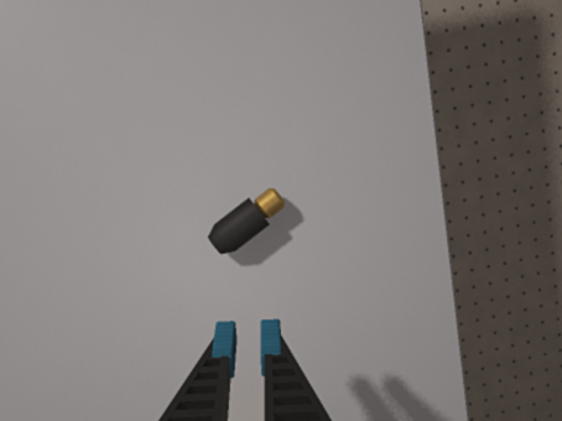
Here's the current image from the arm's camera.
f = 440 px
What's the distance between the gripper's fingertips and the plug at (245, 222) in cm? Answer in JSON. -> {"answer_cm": 7.1}
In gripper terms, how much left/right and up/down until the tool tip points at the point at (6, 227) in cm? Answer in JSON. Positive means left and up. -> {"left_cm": 13.0, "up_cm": 1.0}
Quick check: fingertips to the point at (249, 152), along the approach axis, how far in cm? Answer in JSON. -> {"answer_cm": 9.9}
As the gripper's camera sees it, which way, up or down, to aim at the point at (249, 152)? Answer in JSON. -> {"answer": "up"}
